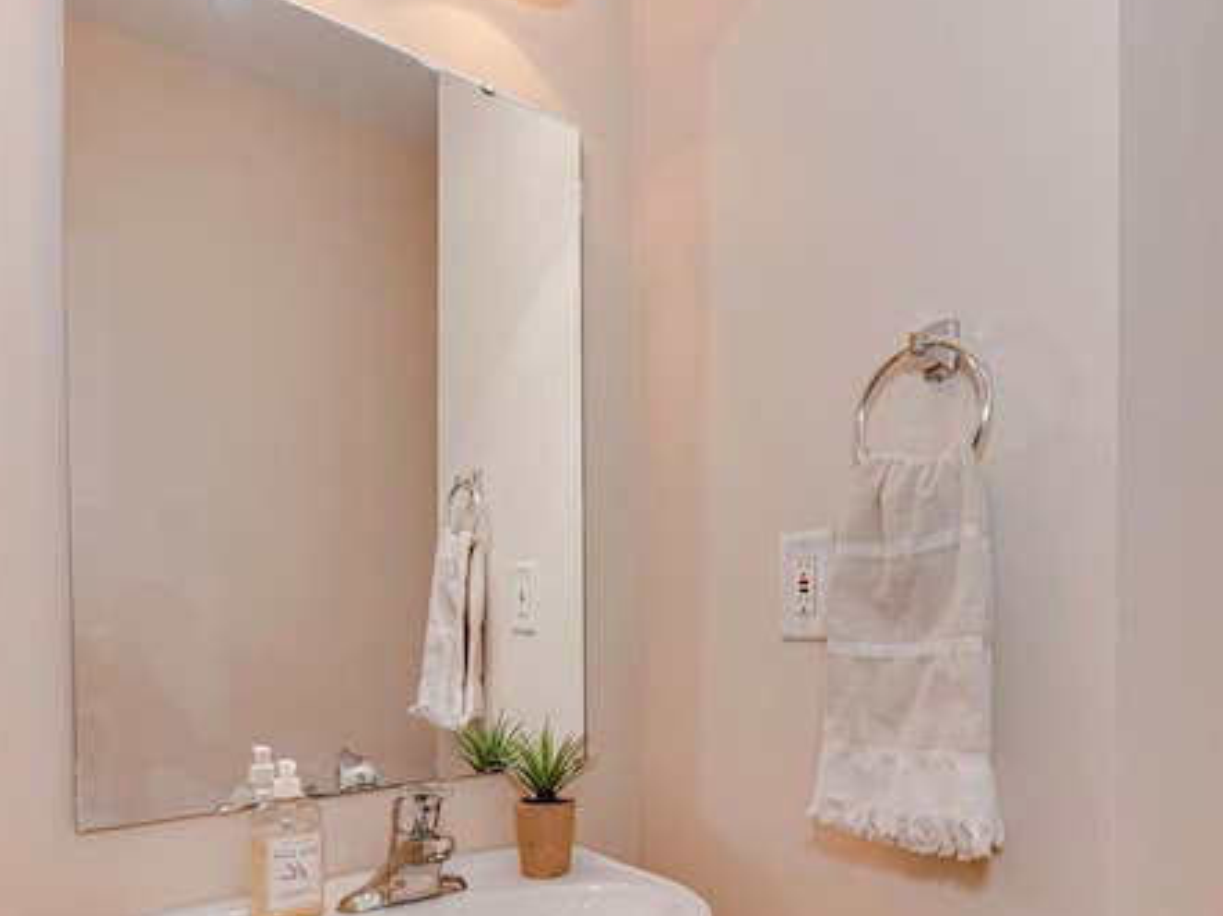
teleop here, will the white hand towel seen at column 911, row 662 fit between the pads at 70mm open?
No.
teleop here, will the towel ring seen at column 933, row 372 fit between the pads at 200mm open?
Yes.
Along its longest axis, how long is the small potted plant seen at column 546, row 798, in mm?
178
